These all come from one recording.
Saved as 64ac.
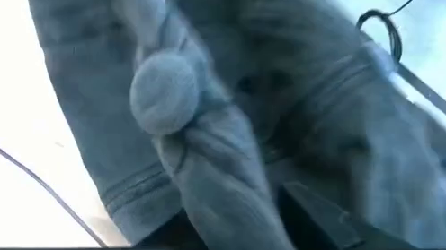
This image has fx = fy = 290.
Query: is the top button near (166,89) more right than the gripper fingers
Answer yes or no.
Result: no
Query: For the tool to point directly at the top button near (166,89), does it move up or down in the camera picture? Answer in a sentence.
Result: That's a move up.
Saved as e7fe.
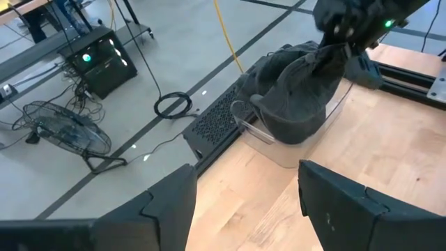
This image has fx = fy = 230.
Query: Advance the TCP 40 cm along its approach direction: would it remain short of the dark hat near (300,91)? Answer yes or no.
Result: no
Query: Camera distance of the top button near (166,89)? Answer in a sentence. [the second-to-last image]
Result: That's 6.7 cm.
